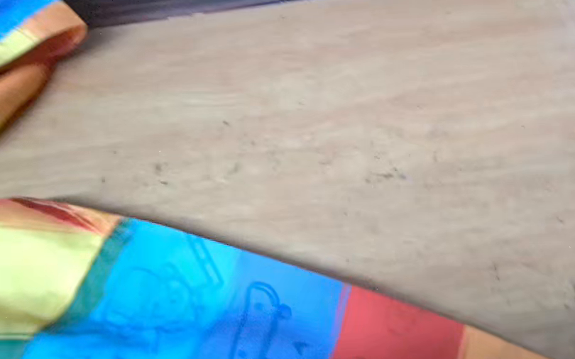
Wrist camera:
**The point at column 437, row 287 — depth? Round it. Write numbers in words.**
Twenty-one centimetres.

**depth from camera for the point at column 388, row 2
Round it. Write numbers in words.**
Thirty-nine centimetres.

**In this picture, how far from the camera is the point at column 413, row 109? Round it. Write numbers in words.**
Twenty-nine centimetres.

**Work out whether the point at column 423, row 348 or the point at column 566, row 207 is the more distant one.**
The point at column 566, row 207.

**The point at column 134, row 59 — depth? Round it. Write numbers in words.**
Forty centimetres.

